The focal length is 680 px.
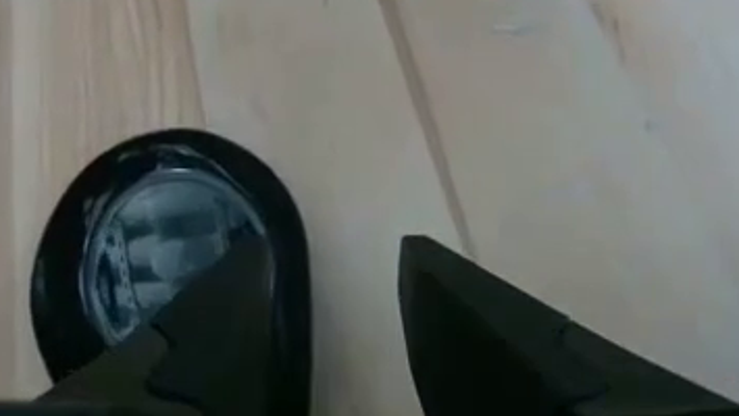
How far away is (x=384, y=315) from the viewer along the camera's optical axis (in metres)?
0.127

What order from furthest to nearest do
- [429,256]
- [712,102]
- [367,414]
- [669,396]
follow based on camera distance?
1. [712,102]
2. [367,414]
3. [429,256]
4. [669,396]

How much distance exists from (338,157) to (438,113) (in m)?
0.023

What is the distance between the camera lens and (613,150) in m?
0.139

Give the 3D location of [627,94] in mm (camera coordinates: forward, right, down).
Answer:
(144, 52, -23)

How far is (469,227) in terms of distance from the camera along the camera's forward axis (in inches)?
5.25

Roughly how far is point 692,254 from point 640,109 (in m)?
0.031

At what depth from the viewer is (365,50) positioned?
149mm

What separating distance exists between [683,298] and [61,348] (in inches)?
4.37

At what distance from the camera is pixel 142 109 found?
0.145 metres

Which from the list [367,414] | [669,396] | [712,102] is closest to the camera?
[669,396]

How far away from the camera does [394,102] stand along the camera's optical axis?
0.144 m

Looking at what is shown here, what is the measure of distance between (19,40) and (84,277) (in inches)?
2.77

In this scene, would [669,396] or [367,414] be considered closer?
[669,396]

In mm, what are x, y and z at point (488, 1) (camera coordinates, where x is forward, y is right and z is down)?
(154, 26, -47)

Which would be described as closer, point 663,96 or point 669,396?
point 669,396

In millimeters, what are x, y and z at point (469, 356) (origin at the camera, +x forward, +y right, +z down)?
(82, 11, 17)

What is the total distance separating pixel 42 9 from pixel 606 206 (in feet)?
0.450

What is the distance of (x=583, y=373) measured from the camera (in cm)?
6.8

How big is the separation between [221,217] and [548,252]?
0.061m

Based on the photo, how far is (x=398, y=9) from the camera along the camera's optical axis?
0.153 m

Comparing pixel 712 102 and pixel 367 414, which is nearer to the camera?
pixel 367 414

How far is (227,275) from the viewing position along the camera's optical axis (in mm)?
87
